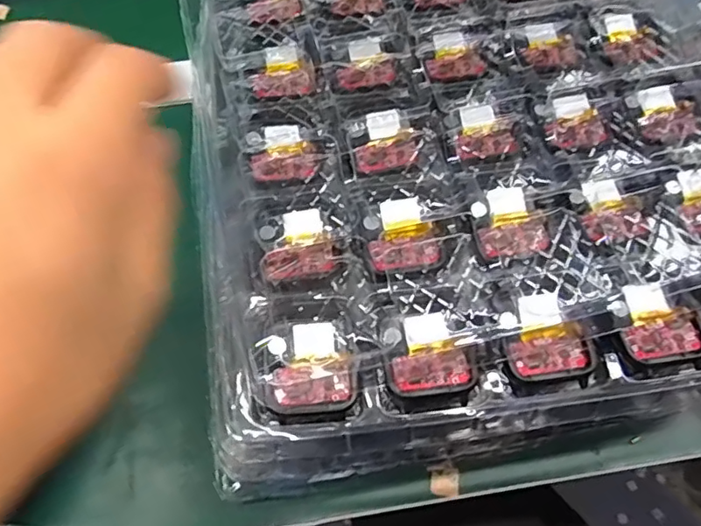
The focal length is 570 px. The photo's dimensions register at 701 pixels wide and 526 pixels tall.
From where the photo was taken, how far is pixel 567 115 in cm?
28.5

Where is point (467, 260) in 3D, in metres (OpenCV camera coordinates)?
(0.051, -0.001, 0.243)

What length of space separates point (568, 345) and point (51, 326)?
0.19m

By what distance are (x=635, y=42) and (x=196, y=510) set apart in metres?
0.35

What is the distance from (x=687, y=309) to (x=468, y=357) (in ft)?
0.32

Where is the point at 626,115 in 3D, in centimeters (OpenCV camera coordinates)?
(13.8, -7.4, 28.0)

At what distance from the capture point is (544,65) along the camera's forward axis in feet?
0.97

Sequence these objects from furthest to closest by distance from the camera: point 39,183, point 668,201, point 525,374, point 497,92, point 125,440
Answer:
point 125,440 > point 497,92 > point 668,201 > point 525,374 > point 39,183

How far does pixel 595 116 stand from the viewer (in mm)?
284

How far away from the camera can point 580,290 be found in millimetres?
239

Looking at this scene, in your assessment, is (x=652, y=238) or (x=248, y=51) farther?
(x=248, y=51)

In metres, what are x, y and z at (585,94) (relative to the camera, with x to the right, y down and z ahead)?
(0.120, -0.086, 0.286)

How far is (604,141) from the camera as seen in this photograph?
0.27 metres

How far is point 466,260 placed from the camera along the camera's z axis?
0.798ft

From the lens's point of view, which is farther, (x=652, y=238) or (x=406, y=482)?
(x=406, y=482)

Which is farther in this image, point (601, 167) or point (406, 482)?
point (406, 482)

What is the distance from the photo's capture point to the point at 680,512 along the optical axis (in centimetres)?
94.7

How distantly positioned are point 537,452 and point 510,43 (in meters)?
0.22

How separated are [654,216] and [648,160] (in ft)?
0.10

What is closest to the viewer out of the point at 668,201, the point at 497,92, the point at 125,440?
the point at 668,201

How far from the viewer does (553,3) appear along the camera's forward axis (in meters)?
0.31

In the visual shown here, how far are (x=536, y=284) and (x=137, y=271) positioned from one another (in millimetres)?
158

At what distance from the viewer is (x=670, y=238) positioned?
248 millimetres
